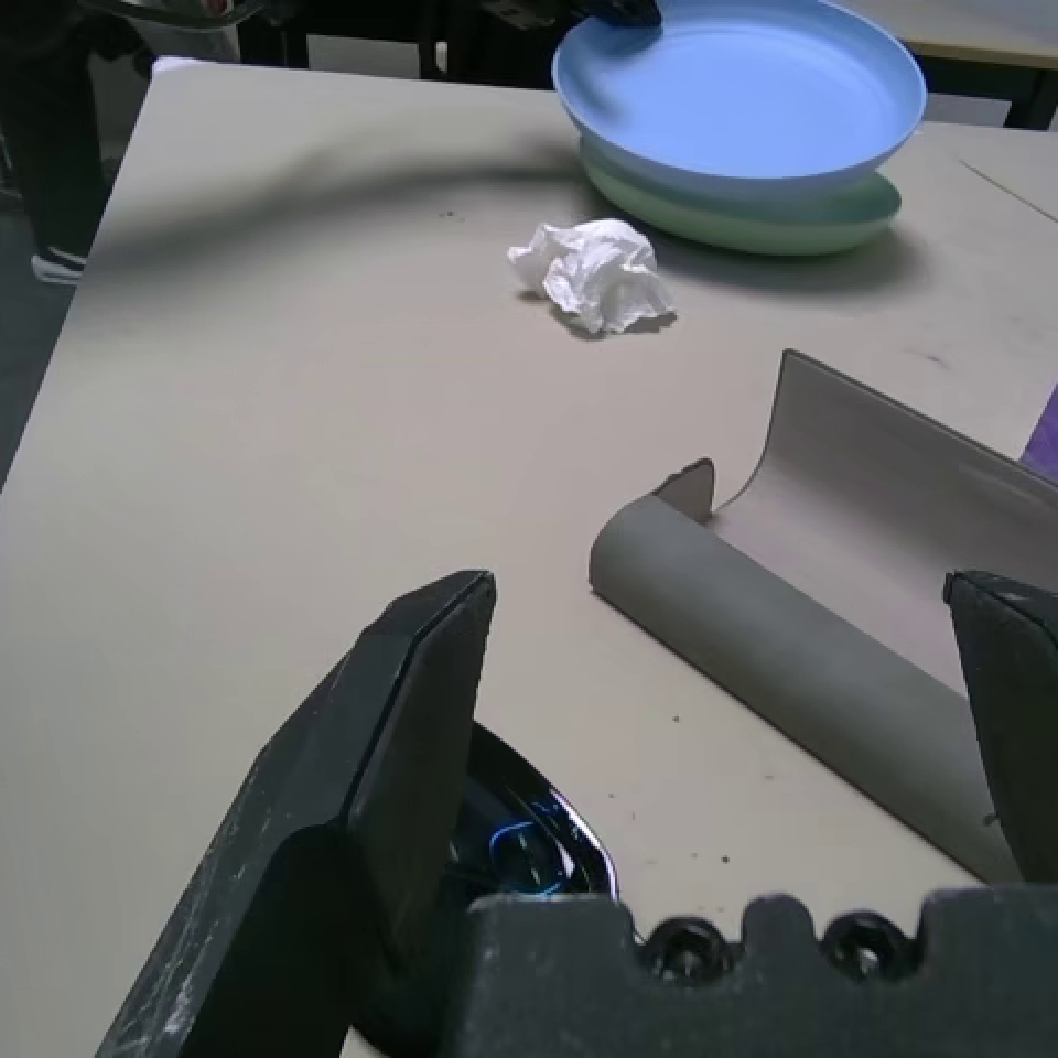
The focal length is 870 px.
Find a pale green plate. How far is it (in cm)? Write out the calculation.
Position in the image: (834, 221)
Edge pixels: (598, 190), (889, 221)
Size in pixels = √((889 - 598)² + (221 - 190)²) = 293 px
Actual size ≈ 15.6 cm
Distance from the camera = focal length · actual size / size in pixels = 870 · 15.6 / 293 = 46.3 cm
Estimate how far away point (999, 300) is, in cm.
47.4
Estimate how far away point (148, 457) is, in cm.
25.9
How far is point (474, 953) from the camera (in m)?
0.061
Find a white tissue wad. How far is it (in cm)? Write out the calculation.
Position in the image: (594, 270)
Edge pixels: (538, 293), (653, 253)
Size in pixels = √((653 - 538)² + (293 - 253)²) = 122 px
Actual size ≈ 5.2 cm
Distance from the camera = focal length · actual size / size in pixels = 870 · 5.2 / 122 = 37.1 cm
